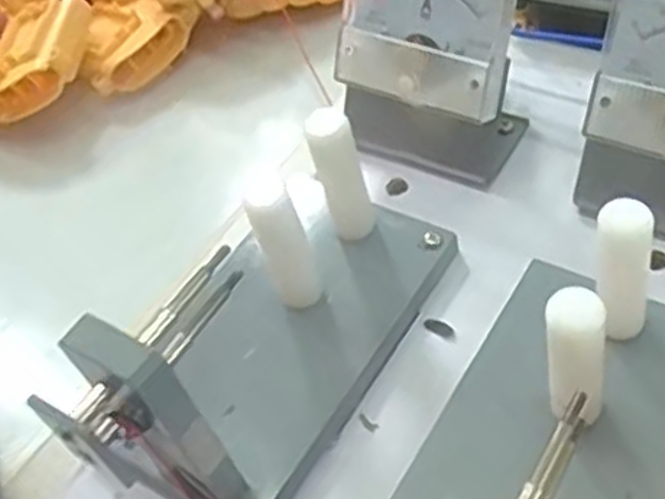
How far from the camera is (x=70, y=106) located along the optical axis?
499 mm

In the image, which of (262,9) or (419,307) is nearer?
(419,307)

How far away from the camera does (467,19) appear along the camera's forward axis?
301 millimetres

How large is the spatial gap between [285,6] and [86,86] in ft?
0.40

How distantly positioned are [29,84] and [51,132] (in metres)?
0.03

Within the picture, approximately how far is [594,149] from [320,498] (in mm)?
146

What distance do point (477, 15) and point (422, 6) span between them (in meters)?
0.02

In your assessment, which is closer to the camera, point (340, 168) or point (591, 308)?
point (591, 308)

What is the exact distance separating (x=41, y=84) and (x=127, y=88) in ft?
0.17

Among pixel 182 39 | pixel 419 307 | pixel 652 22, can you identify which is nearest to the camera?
pixel 652 22

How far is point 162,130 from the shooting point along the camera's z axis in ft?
1.65

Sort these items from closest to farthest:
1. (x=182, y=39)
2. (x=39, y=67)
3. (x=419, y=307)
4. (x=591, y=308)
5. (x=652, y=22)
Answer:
1. (x=591, y=308)
2. (x=652, y=22)
3. (x=419, y=307)
4. (x=39, y=67)
5. (x=182, y=39)

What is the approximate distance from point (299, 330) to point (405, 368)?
37 mm

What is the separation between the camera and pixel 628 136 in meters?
0.28

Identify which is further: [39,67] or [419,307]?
[39,67]

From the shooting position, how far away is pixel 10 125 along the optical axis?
1.649 feet

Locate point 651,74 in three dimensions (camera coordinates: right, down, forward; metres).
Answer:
(0.102, -0.056, 0.275)

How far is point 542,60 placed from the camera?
35.7 centimetres

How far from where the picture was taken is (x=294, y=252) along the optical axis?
279 millimetres

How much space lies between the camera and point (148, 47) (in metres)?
0.51

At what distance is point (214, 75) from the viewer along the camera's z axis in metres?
0.51

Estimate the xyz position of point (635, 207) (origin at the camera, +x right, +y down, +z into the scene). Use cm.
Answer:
(8.1, -1.1, 23.1)

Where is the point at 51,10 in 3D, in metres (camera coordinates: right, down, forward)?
(-0.154, -0.131, 0.485)
